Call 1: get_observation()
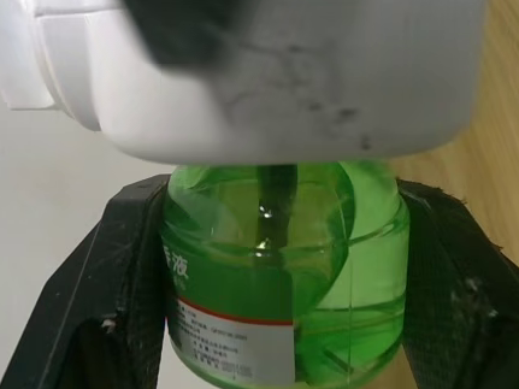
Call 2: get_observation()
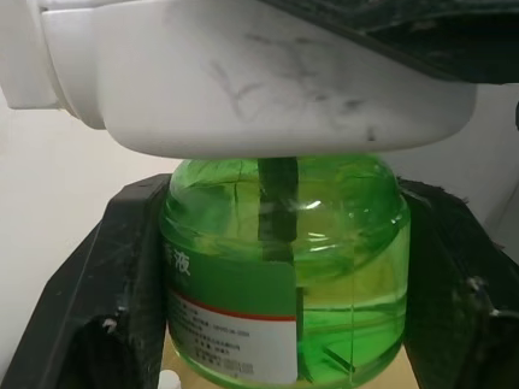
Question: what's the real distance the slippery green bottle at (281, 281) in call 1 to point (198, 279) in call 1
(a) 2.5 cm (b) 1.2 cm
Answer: b

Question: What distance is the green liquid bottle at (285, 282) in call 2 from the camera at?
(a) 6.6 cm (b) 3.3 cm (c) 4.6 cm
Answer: a

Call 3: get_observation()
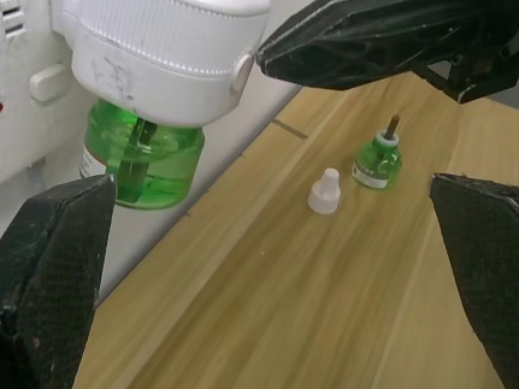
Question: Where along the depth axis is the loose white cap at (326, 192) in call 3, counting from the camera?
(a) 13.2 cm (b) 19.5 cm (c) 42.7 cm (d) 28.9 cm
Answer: c

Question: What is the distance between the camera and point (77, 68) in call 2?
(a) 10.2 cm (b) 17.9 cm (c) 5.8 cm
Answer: c

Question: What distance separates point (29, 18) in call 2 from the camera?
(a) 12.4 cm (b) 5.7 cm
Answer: b

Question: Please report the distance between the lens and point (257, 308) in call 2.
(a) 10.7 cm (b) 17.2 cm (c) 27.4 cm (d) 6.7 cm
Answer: d

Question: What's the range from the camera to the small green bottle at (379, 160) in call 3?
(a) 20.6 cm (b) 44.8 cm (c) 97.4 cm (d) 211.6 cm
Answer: b

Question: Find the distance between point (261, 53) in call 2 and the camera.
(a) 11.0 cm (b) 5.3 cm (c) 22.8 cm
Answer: b

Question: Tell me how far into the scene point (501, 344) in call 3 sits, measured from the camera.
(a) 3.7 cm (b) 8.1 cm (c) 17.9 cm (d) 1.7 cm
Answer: b

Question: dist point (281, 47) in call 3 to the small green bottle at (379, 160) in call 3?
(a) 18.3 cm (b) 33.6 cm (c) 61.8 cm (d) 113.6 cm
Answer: b

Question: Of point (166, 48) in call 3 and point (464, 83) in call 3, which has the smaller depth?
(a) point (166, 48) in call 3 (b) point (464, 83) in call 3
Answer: a

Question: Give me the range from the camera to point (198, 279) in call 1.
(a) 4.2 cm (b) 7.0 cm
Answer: b

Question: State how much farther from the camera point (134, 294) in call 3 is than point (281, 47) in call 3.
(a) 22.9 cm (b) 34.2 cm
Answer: a

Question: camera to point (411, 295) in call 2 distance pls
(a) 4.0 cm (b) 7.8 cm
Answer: b

